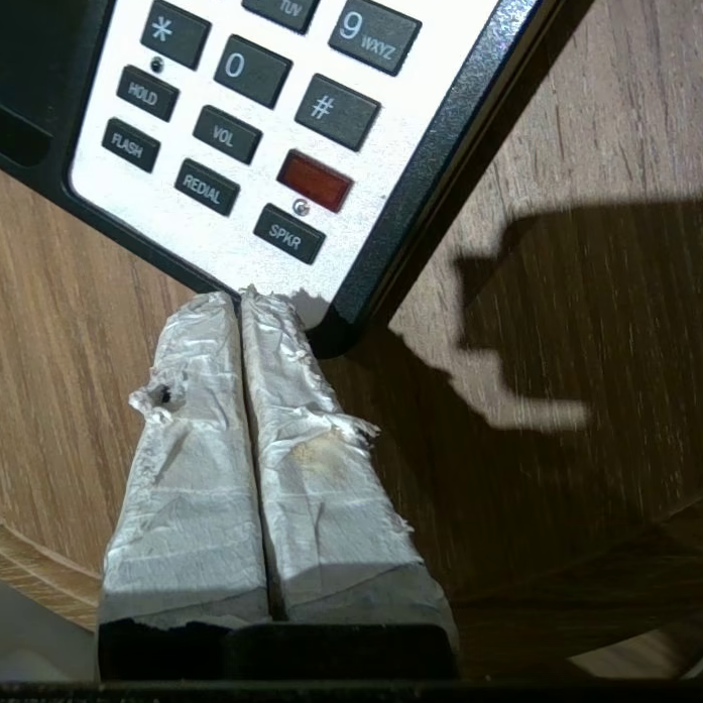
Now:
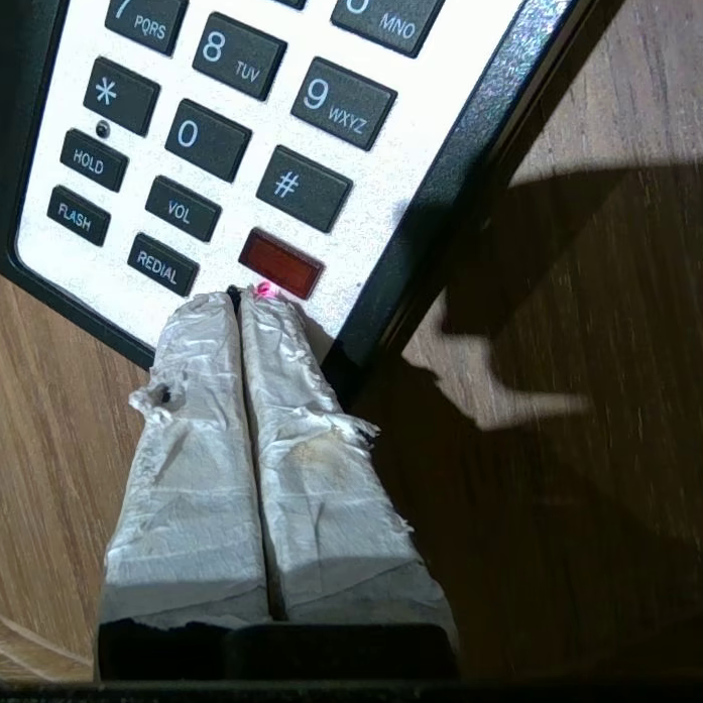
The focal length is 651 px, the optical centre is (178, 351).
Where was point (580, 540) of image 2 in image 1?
[576, 446]
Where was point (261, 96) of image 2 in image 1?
[302, 29]
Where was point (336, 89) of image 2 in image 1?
[369, 20]
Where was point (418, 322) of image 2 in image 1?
[432, 249]
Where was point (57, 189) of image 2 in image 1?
[112, 120]
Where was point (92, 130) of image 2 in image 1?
[147, 66]
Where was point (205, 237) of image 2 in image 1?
[246, 159]
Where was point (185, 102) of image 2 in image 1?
[233, 37]
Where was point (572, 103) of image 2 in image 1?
[574, 47]
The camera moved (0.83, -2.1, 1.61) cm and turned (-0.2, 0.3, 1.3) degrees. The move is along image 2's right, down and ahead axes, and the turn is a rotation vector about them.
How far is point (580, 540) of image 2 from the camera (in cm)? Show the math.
In image 1: (576, 446)
Lens distortion: small
With the camera's turn undone = (576, 446) rotated by (0.2, -0.3, -1.3) degrees = (573, 434)
Parallax in y = 434 - 540 = -106 px
Pixels from centre = 434 - 351 = 83 px
Depth = (focal length * move down - pixels from centre * move ahead) / parallax = (651 * (-2.1) - 83 * 1.61) / (-106) = (-1367.1 - 133.63) / (-106) = -1500.73 / (-106) = 14.2 cm
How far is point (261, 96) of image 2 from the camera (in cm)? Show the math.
In image 1: (302, 29)
Lens distortion: small
With the camera's turn undone = (302, 29) rotated by (0.2, -0.3, -1.3) degrees = (291, 24)
Parallax in y = 24 - 96 = -72 px
Pixels from centre = 24 - 351 = -327 px
Depth = (focal length * move down - pixels from centre * move ahead) / parallax = (651 * (-2.1) - (-327) * 1.61) / (-72) = (-1367.1 - (-526.47)) / (-72) = -840.63 / (-72) = 11.7 cm
